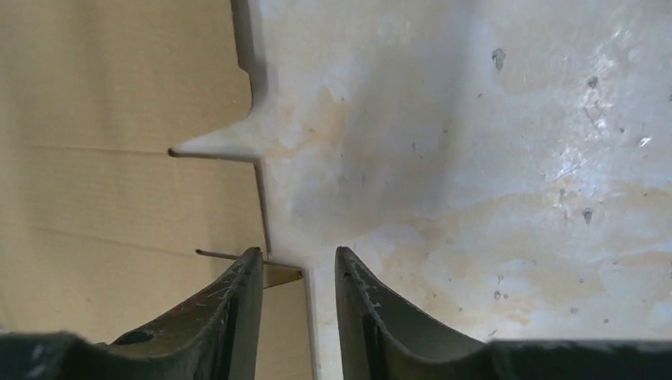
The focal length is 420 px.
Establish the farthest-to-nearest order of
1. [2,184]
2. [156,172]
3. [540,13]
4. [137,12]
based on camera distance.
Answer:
[2,184] → [156,172] → [137,12] → [540,13]

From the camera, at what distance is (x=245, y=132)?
0.160 m

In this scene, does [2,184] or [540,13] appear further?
[2,184]

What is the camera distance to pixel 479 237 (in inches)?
5.84

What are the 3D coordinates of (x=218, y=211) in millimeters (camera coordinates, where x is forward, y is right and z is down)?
(179, -51, 9)

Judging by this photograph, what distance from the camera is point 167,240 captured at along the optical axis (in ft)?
0.644

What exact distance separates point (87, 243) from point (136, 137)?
0.080 m

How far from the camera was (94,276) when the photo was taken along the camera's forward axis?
0.740 feet

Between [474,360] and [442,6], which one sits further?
[442,6]

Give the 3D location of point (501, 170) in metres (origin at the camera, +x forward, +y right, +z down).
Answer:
(0.137, 0.052, -0.006)

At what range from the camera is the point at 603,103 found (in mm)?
121

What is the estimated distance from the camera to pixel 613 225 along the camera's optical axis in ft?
0.438

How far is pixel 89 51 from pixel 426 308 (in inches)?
6.79

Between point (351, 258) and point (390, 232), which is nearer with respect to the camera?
point (351, 258)

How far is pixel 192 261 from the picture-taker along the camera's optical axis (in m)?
0.197

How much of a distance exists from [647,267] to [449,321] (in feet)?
0.219

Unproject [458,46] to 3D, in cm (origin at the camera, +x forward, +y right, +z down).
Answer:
(12.6, 3.6, -4.2)

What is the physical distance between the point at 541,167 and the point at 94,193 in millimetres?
195

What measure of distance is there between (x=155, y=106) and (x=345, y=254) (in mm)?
100

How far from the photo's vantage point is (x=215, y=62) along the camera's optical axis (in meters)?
0.152

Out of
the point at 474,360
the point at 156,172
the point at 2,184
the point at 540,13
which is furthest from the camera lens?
the point at 2,184

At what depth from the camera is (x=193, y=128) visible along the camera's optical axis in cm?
16.6

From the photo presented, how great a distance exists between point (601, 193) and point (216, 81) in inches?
5.28
